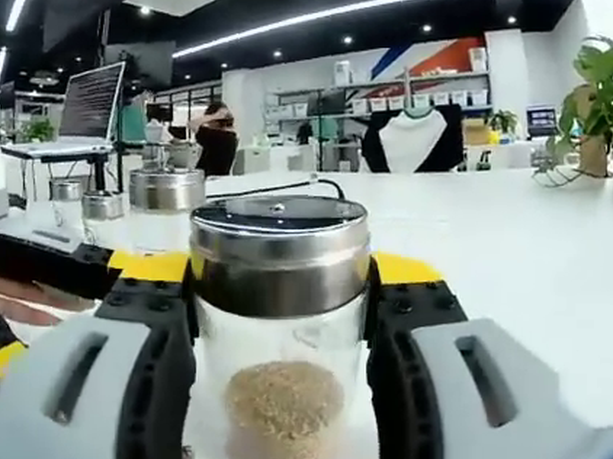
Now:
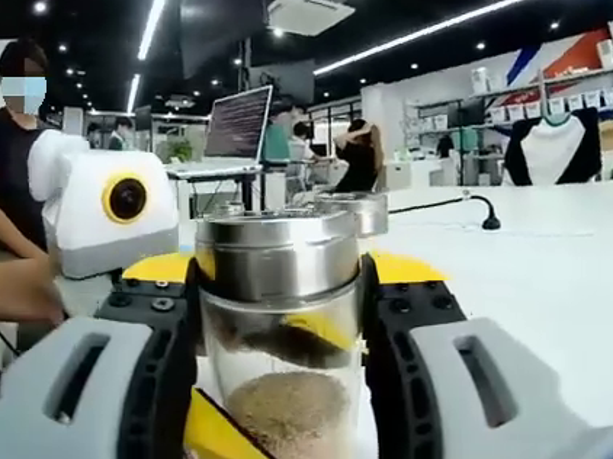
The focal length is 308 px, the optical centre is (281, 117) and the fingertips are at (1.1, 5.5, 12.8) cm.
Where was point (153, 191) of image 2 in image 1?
out of view
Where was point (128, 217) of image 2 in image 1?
out of view
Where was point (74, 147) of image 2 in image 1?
out of view
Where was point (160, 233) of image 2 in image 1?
out of view
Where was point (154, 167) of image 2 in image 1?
out of view
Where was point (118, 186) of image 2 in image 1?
out of view
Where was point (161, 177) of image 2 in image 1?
out of view
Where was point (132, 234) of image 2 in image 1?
out of view
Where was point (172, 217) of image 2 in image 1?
[3, 177]
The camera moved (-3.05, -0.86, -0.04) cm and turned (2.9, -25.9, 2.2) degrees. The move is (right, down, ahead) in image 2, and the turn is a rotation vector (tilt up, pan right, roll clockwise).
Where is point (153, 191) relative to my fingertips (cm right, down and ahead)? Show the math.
Match in image 1: out of view, so can't triangulate
Depth ~ 15.0 cm
Right of the camera ~ -6.8 cm
Down from the camera ~ 3.9 cm
From the fingertips = (right, down, depth) - fingertips = (-6.8, 3.9, 15.0) - (1.1, 5.5, 12.8) = (-7.9, -1.6, 2.2) cm
Between the fingers? no
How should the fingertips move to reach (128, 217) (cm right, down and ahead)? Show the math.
Match in image 1: out of view, so can't triangulate
Depth ~ 13.6 cm
Right of the camera ~ -7.7 cm
Down from the camera ~ 5.0 cm
From the fingertips = (right, down, depth) - fingertips = (-7.7, 5.0, 13.6) - (1.1, 5.5, 12.8) = (-8.8, -0.5, 0.8) cm
Between the fingers? no
